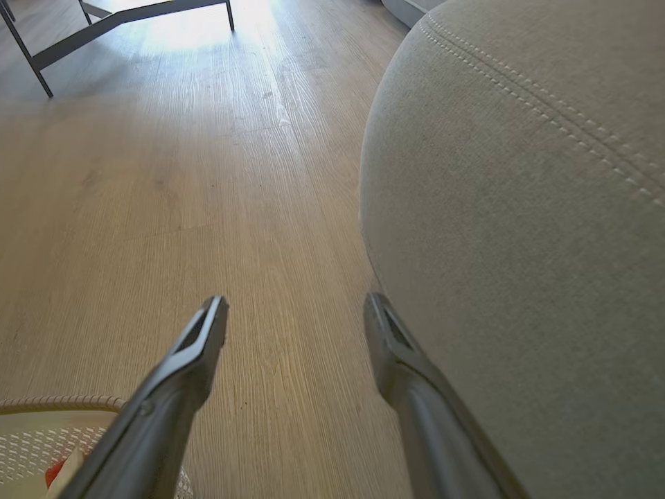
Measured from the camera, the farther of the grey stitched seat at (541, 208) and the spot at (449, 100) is the spot at (449, 100).
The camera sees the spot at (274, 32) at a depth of one hundred nineteen centimetres.
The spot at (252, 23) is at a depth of one hundred twenty-seven centimetres.
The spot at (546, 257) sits fifteen centimetres from the camera.
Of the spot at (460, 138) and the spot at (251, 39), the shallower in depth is the spot at (460, 138).
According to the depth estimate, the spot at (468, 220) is nineteen centimetres from the camera.
